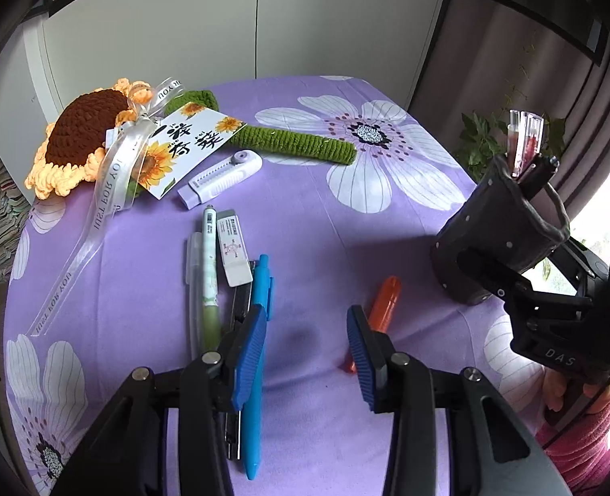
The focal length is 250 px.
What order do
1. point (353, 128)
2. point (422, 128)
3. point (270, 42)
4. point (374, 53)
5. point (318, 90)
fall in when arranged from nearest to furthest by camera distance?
point (353, 128), point (422, 128), point (318, 90), point (270, 42), point (374, 53)

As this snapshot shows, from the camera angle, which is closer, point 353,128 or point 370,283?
point 370,283

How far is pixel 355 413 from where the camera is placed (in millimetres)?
118

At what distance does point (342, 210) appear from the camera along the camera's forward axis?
19.9 cm

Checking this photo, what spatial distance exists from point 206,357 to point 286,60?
659 millimetres

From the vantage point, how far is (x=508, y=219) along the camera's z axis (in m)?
0.101

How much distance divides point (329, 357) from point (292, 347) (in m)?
0.023

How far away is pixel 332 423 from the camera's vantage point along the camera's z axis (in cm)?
11.4

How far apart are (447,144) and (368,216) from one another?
725 mm

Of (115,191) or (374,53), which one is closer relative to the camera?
(115,191)

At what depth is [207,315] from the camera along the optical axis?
0.134 meters

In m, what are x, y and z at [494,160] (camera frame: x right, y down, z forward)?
(0.114, -0.053, 0.109)

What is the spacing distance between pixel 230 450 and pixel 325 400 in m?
0.063

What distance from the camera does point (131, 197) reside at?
0.553 ft

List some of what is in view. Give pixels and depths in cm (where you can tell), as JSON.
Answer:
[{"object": "blue pen", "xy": [253, 415], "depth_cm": 10.7}, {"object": "crochet sunflower", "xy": [81, 140]}, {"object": "white eraser", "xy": [233, 248], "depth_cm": 15.3}, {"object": "green-and-white pen", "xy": [209, 268], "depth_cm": 14.6}]

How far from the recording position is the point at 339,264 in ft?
0.562

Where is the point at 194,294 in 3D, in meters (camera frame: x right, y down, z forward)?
(-0.070, 0.029, 0.144)

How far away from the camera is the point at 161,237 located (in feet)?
0.556
